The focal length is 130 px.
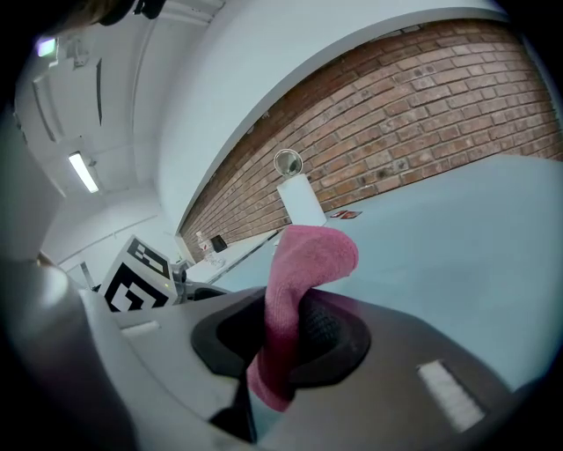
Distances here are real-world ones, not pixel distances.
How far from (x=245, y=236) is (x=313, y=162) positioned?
871 millimetres

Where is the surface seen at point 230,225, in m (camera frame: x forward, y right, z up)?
(1.288, -0.538, -0.036)

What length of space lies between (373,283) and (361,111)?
0.67 m

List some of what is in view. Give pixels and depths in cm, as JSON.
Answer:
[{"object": "cloth", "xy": [294, 282], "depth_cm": 8.3}]

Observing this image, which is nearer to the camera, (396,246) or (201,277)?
(396,246)

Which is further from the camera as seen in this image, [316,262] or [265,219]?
[265,219]

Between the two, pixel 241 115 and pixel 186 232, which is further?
pixel 186 232

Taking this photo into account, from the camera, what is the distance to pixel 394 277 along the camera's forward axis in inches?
5.16

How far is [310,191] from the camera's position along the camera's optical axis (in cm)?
49.7

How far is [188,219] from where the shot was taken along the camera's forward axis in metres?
2.06

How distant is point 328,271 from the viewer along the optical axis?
3.61 inches

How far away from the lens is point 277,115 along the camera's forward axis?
638 millimetres

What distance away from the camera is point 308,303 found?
0.08m

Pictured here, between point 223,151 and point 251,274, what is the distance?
0.88 meters

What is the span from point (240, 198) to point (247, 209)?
0.352 ft

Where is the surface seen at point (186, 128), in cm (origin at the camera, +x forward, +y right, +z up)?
(96.8, -96.6, 92.7)

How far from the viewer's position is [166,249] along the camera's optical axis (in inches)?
103.39

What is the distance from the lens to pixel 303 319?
0.08 meters
